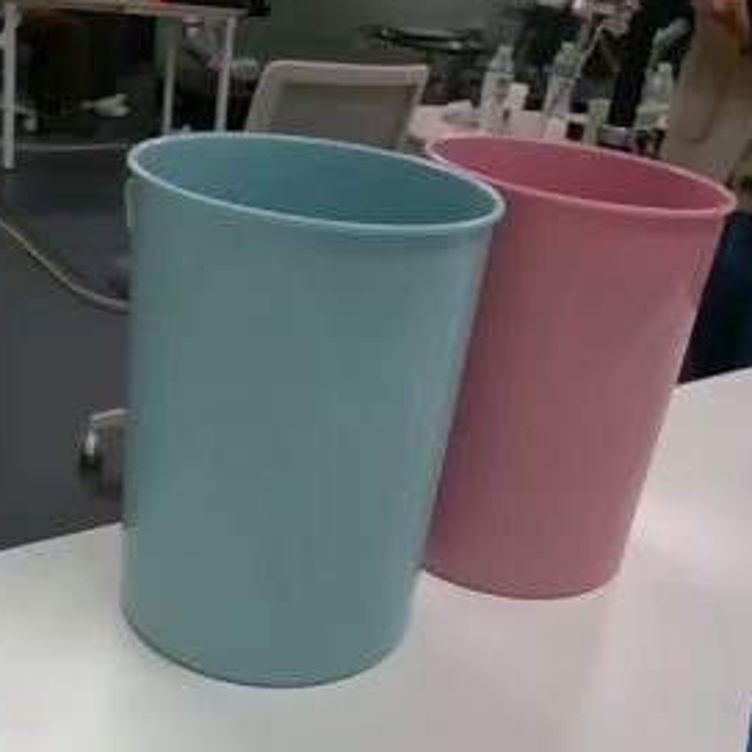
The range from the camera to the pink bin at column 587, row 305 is 0.477 m.
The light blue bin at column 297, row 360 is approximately 0.129 m in width.
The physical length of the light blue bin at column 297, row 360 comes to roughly 0.243 m.
